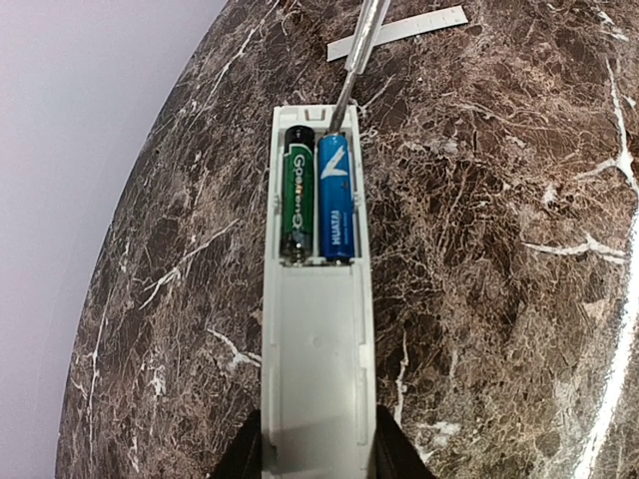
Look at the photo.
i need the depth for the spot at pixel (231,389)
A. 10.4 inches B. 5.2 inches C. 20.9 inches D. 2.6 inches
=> A
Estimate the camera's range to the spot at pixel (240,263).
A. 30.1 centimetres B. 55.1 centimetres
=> A
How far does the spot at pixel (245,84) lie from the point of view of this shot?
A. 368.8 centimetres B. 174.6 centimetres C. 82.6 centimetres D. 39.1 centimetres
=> D
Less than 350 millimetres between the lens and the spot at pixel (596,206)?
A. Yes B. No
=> A
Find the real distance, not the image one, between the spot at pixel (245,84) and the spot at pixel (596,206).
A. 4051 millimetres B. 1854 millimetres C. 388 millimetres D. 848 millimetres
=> C
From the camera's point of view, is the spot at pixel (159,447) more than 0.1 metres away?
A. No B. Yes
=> B
